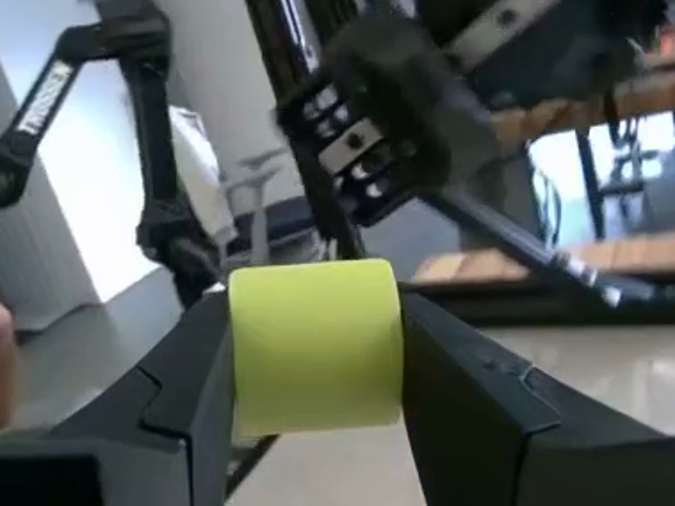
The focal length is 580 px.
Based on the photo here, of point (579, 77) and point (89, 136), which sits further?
point (89, 136)

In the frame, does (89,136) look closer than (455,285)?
No

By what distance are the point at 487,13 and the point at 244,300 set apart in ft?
0.42

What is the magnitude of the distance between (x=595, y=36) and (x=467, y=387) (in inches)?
5.96

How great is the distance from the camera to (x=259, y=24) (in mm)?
518

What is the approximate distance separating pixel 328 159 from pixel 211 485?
14.4 centimetres

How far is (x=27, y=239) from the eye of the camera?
348.6 centimetres

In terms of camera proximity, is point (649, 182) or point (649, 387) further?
point (649, 182)

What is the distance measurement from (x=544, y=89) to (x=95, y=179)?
3702 mm

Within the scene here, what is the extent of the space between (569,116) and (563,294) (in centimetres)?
102.4

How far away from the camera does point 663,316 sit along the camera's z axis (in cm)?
48.0

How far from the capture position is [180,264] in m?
0.69

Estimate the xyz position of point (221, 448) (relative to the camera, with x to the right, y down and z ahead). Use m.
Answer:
(-0.016, 0.028, 0.082)

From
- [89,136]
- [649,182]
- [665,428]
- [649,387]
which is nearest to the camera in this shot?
[665,428]

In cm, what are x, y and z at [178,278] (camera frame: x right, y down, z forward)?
(-19.8, 3.2, 70.9)

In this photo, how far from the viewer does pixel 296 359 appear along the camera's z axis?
9.5 centimetres

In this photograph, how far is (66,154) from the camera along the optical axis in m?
3.37

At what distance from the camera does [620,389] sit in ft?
1.40

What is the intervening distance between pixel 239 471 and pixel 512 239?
0.965 feet

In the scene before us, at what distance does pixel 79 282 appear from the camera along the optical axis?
11.512ft

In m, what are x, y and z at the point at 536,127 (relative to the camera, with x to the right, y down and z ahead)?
(0.480, -0.307, 1.458)

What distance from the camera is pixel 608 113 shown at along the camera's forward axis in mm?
1368

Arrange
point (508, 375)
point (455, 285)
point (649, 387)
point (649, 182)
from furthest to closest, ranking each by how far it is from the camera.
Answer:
point (649, 182) > point (455, 285) > point (649, 387) > point (508, 375)
